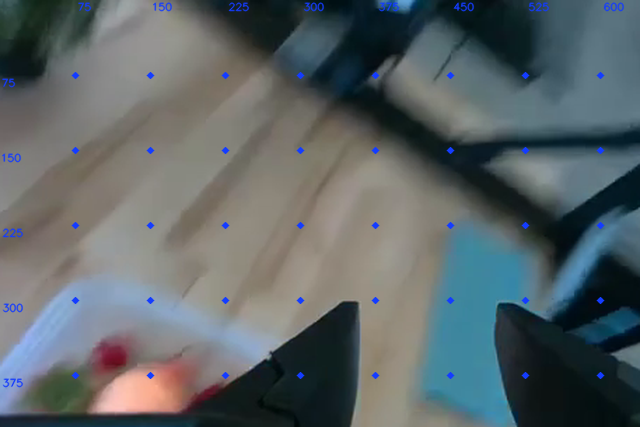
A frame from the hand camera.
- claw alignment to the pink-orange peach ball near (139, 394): 16.8 cm to the left and 13.2 cm down
